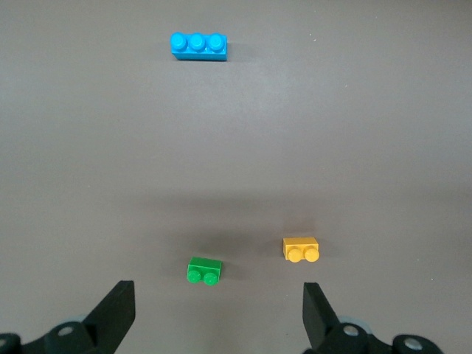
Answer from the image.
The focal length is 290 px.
> In terms of distance to the camera, which is greater: the blue brick located at (198, 46) or the green brick located at (204, 271)?
A) the blue brick
B) the green brick
B
> Not the length, the width: how wide is the green brick located at (204, 271)?
A) 46mm
B) 74mm
A
> What is the maximum extent of the green brick located at (204, 271)?
A) 256mm
B) 65mm
C) 33mm
D) 129mm
B
> I'd like to know the width of the yellow block.
A) 66mm
B) 37mm
A
